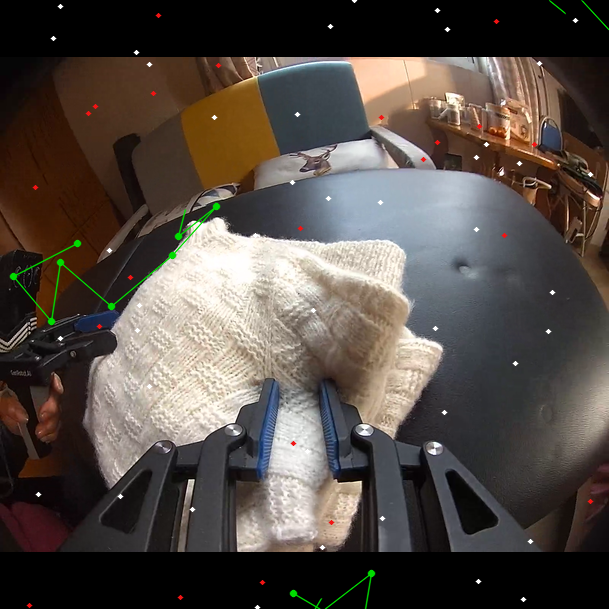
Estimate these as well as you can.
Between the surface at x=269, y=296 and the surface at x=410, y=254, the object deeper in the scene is the surface at x=410, y=254.
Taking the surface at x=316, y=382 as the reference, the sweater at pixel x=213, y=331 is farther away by 0.8 inches.
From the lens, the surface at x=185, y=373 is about 5.0 inches away.
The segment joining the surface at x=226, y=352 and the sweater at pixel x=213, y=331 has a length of 0.7 inches.
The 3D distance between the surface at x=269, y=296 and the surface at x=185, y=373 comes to 2.8 inches.
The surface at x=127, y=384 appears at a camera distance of 5.0 inches.
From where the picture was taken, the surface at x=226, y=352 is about 5.3 inches away.
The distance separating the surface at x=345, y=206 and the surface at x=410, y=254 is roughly 5.4 inches.
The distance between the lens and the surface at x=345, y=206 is 12.2 inches.
